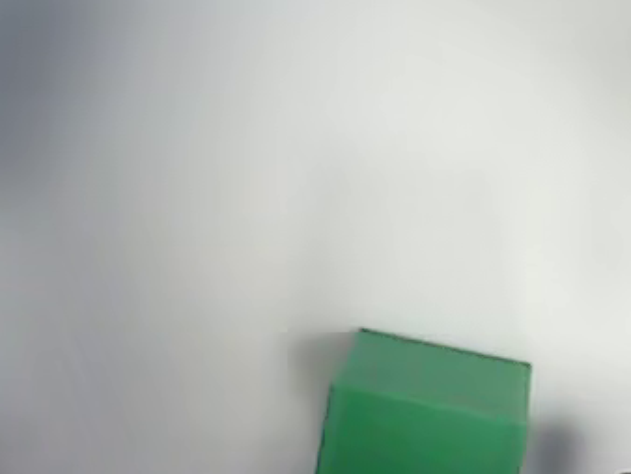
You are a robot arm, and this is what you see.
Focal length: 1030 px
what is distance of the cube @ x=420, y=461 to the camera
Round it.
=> I'd say 10 cm.
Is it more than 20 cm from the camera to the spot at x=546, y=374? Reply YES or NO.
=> NO
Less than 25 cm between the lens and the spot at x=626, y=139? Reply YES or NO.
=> YES
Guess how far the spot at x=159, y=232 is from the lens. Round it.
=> Roughly 12 cm from the viewpoint.
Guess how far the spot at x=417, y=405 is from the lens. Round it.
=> About 10 cm from the camera.
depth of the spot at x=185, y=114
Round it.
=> I'd say 12 cm.
